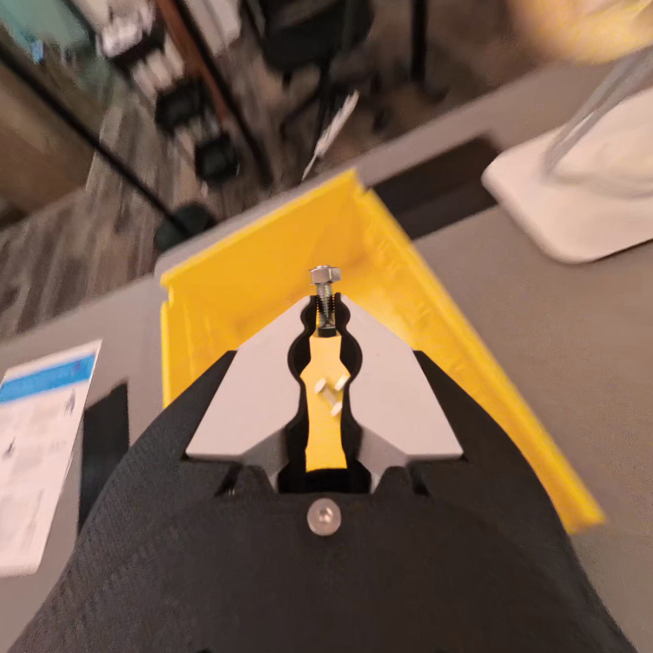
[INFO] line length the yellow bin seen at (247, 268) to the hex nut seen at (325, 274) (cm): 18
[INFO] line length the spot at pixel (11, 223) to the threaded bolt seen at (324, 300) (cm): 387
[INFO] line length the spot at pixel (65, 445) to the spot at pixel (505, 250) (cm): 60
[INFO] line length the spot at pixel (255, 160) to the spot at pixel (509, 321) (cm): 184
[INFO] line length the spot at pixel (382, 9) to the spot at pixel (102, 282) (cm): 283
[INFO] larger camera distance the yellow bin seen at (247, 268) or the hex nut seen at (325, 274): yellow bin
